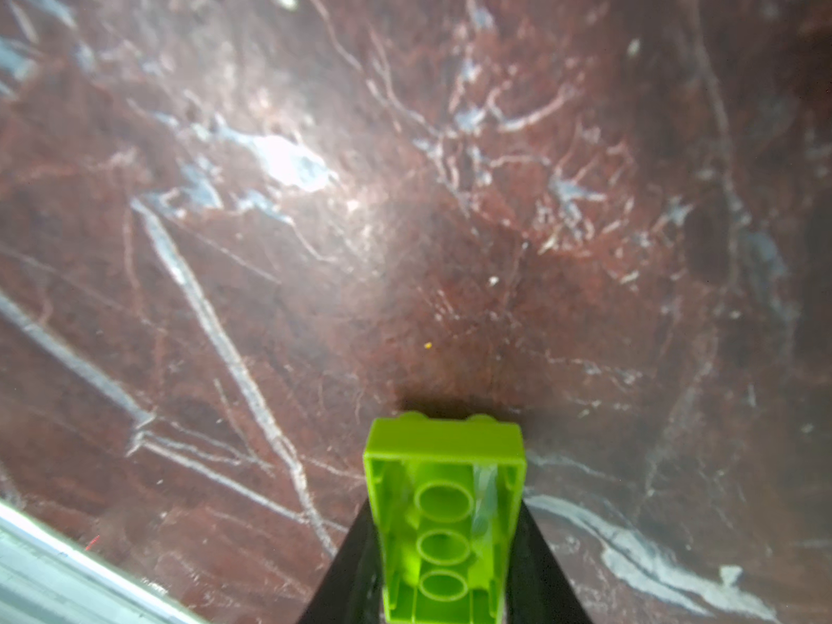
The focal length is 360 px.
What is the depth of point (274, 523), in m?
0.114
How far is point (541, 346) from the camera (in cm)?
7.3
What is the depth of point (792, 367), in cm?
7.0
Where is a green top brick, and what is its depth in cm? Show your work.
Location: (445, 469)
Edges: (373, 518), (516, 524)
Size in pixels = √((516 - 373)² + (524 - 518)²) = 143 px
Real size ≈ 3.2 cm
Depth = focal length × real size / size in pixels = 360 × 3.2 / 143 = 8.1 cm
